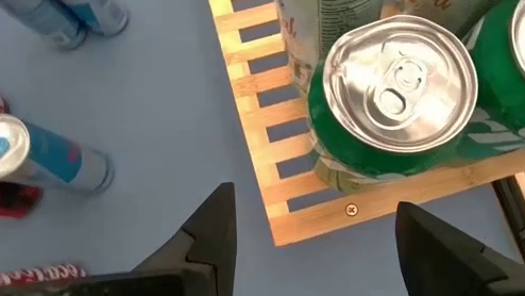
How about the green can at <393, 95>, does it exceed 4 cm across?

yes

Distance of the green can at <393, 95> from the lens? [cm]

11.9 cm

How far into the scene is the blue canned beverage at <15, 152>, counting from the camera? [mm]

271 mm

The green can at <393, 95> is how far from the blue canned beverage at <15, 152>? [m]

0.301 m

